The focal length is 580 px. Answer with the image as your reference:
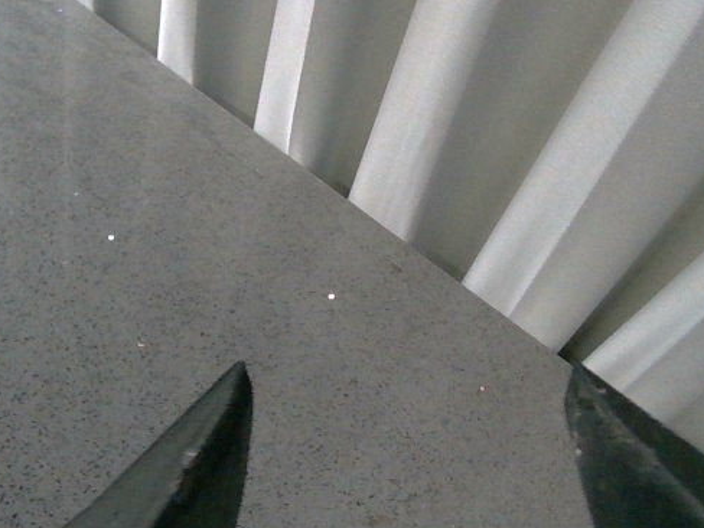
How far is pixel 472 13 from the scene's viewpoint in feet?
1.38

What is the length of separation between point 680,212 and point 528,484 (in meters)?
0.23

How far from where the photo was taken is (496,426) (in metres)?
0.43

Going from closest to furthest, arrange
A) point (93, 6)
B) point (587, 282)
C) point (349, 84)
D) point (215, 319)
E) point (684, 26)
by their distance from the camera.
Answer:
point (684, 26) → point (215, 319) → point (587, 282) → point (349, 84) → point (93, 6)

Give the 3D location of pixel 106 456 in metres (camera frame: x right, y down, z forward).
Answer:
(-0.135, 0.106, 0.314)

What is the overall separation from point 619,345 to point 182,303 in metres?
0.35

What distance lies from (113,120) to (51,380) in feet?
1.01

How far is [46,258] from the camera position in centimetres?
40.1

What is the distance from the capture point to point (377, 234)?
1.826 ft

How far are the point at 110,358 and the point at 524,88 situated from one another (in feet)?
1.19

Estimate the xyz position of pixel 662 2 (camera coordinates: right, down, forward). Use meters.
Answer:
(0.188, -0.158, 0.345)

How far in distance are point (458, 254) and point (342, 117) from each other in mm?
179

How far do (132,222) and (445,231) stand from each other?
281 mm

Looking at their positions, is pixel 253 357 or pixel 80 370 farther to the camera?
pixel 253 357

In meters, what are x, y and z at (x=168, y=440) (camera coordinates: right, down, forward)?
(-0.025, 0.024, 0.077)

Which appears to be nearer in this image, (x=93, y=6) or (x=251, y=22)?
(x=251, y=22)

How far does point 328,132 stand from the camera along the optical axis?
1.923 ft

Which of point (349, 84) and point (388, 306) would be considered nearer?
point (388, 306)

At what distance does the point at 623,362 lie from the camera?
476 millimetres

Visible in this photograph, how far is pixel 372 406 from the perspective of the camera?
1.316 ft

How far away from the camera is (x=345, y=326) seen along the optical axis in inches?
17.74

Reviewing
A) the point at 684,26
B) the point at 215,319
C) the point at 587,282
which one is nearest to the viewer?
the point at 684,26

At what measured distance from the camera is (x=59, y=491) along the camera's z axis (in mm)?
293
